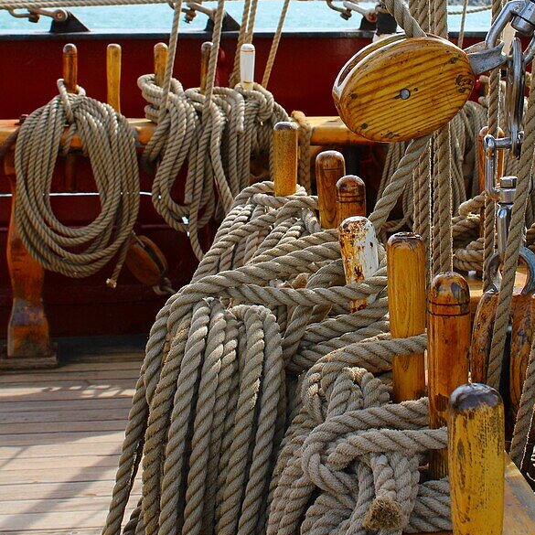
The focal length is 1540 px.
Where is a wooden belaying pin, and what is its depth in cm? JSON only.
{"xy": [476, 491], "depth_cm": 145.3}
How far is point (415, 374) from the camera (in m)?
1.921
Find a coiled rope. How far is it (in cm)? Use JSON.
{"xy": [107, 177], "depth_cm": 402.6}
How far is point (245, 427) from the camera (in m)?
2.008
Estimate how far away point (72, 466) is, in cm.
320.2
